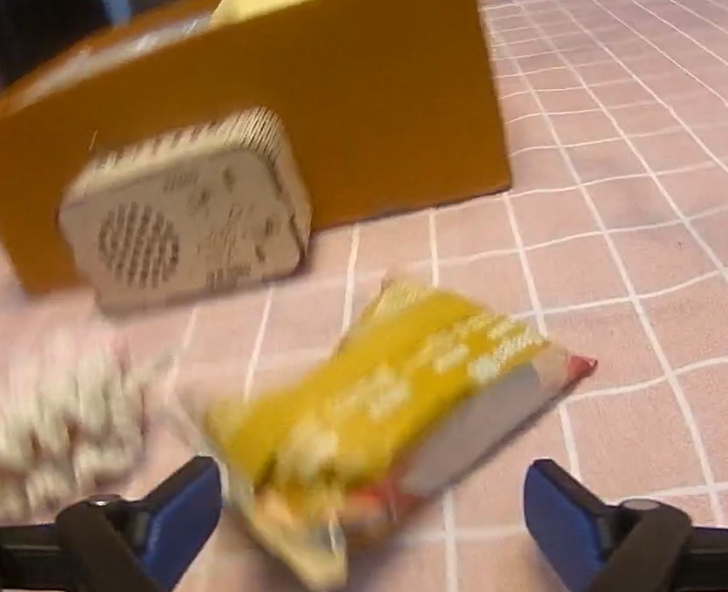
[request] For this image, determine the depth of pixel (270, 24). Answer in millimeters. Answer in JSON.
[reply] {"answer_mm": 272}
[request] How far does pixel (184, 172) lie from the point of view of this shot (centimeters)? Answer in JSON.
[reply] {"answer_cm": 27.5}
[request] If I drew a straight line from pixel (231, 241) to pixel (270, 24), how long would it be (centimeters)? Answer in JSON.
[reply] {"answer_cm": 10.0}
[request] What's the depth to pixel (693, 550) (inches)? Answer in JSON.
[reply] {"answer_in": 3.3}
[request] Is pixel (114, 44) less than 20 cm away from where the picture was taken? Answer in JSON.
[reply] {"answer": false}
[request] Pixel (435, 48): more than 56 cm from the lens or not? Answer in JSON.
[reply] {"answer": false}
